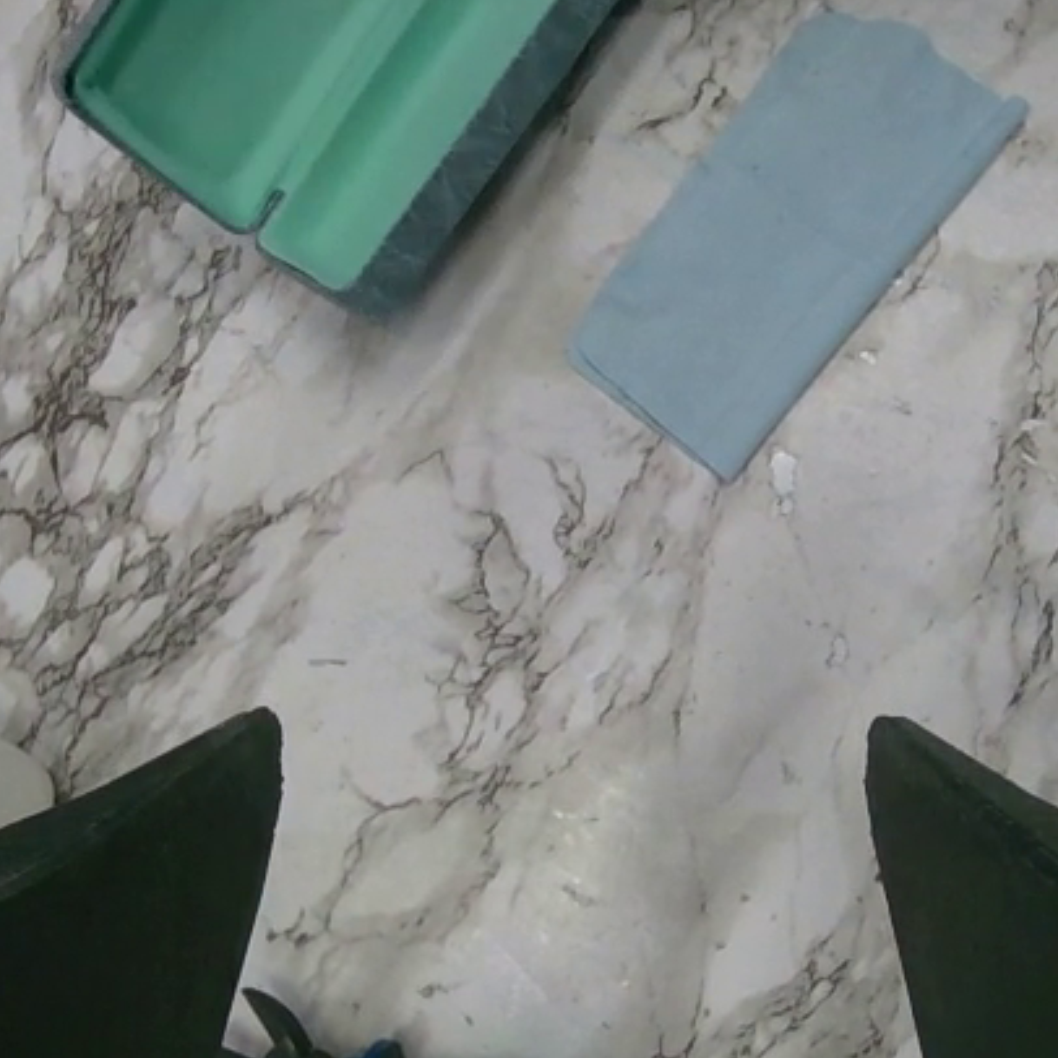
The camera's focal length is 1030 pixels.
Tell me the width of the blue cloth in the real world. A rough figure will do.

7 centimetres

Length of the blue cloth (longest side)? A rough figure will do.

14 centimetres

